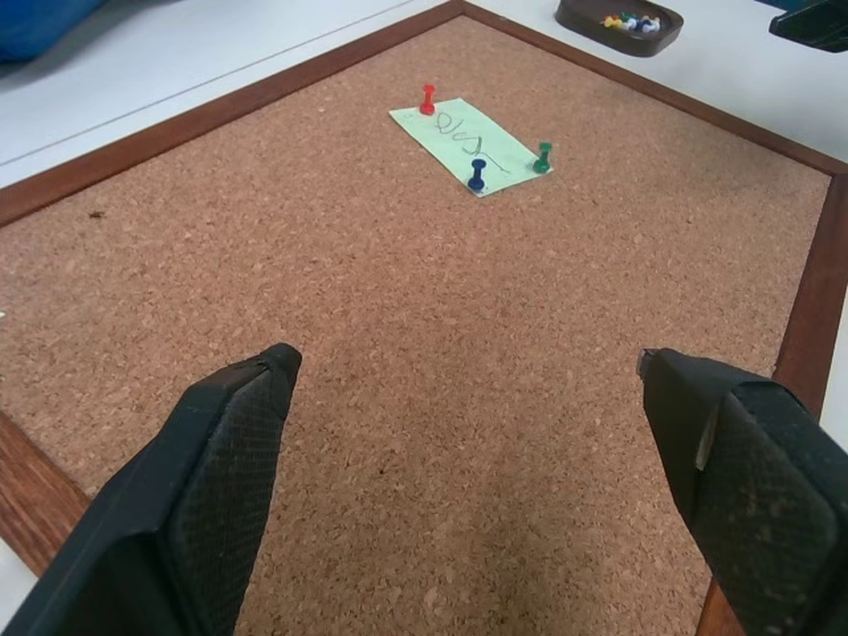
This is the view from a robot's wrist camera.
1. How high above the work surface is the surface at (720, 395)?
0.091 m
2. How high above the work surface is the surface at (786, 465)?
0.097 m
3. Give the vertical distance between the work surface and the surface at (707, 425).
0.087 m
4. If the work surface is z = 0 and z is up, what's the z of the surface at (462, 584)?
0.000 m
